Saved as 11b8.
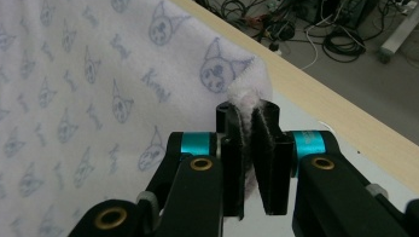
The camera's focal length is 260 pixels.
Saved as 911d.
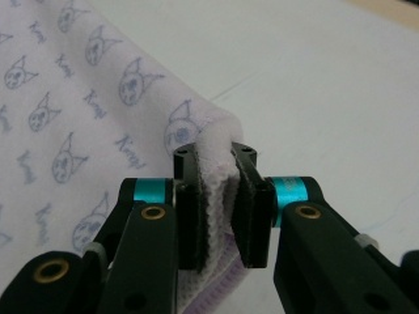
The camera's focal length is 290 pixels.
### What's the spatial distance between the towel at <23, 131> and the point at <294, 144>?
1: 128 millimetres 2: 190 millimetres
2

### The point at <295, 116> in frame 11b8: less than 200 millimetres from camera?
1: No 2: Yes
1

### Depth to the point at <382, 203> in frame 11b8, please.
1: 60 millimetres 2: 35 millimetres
1

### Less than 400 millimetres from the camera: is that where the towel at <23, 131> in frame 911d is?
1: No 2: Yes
2

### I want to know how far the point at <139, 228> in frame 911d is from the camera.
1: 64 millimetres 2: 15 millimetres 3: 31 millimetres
1

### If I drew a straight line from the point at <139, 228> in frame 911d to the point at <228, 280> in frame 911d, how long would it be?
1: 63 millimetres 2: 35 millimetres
1

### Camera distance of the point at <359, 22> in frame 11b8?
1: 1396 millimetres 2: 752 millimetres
1

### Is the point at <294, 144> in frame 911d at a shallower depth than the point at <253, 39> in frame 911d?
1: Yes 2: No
1

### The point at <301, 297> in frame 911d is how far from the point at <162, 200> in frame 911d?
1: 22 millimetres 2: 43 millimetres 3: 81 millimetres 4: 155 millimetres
2

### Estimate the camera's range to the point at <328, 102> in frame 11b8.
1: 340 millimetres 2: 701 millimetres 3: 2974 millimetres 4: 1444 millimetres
1

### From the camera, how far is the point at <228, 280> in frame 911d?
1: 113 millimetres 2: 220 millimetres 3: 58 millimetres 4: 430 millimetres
1

